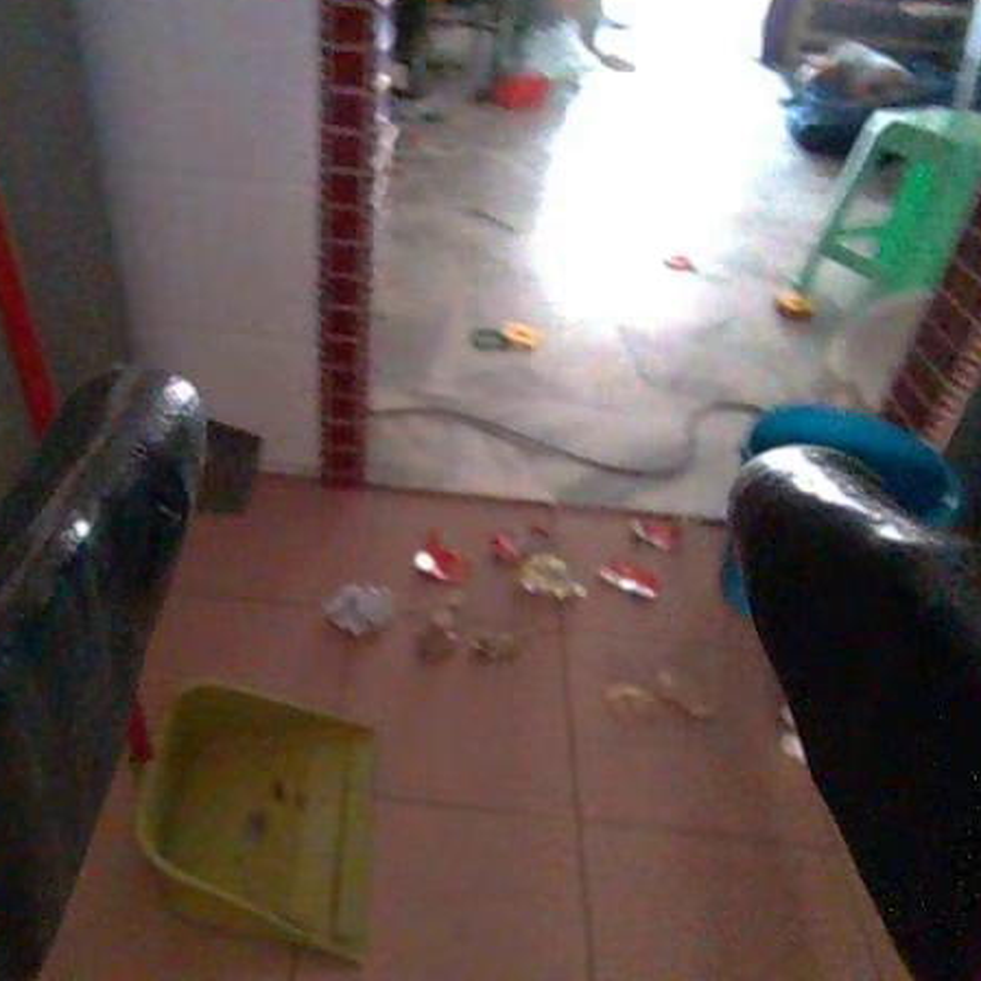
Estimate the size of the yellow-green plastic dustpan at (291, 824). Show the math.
Actual size ≈ 24.8 cm
Edges: (141, 780), (375, 850)
Apparent size = √((375 − 141)² + (850 − 780)²) = 244 px
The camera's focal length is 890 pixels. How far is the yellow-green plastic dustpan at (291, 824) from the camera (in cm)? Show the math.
Depth = focal length × actual size ÷ apparent size = 890 × 24.8 ÷ 244 = 90.5 cm
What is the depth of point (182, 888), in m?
0.81
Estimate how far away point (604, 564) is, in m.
1.27
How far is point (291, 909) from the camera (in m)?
0.86
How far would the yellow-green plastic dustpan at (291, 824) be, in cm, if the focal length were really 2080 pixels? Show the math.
Depth = focal length × actual size ÷ apparent size = 2080 × 24.8 ÷ 244 = 211.4 cm
